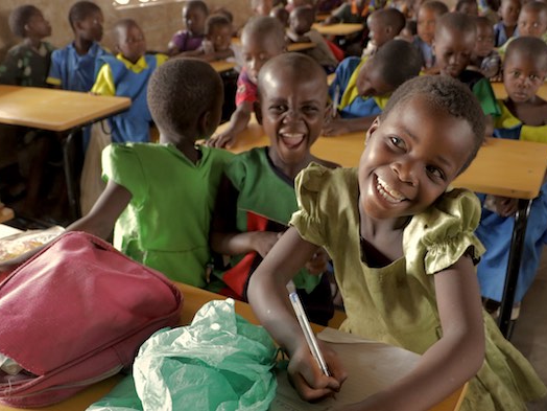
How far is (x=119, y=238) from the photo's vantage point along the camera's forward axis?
1431 millimetres

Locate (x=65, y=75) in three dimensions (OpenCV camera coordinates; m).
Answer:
(-1.29, -0.80, 3.63)

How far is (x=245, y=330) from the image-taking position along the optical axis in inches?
33.8

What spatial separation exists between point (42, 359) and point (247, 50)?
1.94 m

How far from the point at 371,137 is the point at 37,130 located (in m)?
3.00

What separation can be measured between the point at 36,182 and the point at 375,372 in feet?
10.1

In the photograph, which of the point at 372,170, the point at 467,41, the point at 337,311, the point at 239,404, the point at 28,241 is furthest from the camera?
the point at 467,41

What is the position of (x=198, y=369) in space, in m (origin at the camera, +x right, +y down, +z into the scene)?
(-0.09, 0.21, 0.74)

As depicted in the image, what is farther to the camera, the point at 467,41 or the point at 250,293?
the point at 467,41

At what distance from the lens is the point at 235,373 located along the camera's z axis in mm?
775

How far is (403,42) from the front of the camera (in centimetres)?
240

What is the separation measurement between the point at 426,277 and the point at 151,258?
0.68m

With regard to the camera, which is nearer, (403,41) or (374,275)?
(374,275)

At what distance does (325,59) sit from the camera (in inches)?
181

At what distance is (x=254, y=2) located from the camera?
17.0 ft

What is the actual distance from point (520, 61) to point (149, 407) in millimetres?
2222

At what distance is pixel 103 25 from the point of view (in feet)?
14.2

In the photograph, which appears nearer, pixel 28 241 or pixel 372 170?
pixel 372 170

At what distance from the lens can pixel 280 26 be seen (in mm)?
2637

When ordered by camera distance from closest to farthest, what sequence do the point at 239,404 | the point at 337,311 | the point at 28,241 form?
1. the point at 239,404
2. the point at 28,241
3. the point at 337,311

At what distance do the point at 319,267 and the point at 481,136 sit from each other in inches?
20.7

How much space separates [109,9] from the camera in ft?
14.4

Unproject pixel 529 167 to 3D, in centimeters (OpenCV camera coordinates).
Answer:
(86, -13, 196)
